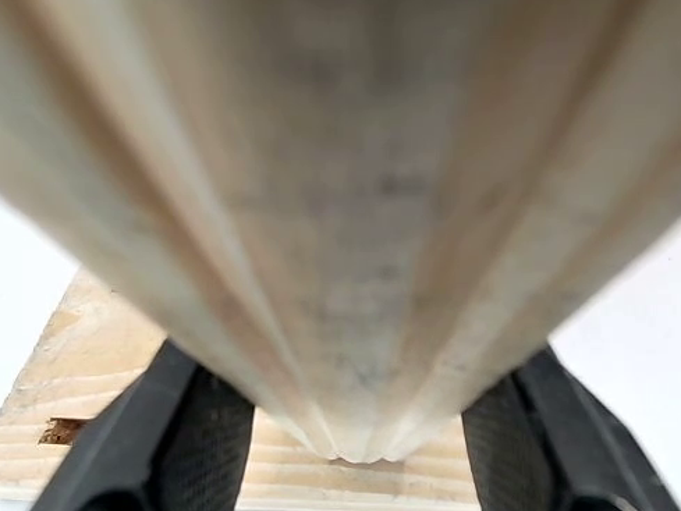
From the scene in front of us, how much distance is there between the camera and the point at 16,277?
257 millimetres

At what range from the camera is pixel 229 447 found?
7.3cm

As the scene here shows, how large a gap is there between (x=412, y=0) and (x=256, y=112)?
14 millimetres

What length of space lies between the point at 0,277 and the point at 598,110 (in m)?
0.32

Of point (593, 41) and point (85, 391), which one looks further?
point (85, 391)

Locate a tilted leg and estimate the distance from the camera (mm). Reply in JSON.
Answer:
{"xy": [348, 144], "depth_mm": 36}

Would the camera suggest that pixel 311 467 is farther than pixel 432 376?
Yes

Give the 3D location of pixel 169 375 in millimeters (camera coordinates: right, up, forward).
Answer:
(-26, -18, 65)

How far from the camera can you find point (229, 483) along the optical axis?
0.07m

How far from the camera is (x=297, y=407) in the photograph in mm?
74

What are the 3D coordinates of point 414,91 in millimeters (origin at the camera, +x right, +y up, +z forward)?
(6, 13, 33)

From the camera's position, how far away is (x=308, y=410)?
2.91 inches

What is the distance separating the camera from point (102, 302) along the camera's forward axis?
0.624 ft

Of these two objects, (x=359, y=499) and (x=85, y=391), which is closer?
(x=359, y=499)

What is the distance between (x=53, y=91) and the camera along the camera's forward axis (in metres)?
0.04

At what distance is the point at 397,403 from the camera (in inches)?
2.74

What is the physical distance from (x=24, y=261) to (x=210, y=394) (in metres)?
0.27

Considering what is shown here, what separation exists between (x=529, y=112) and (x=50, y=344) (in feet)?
0.68
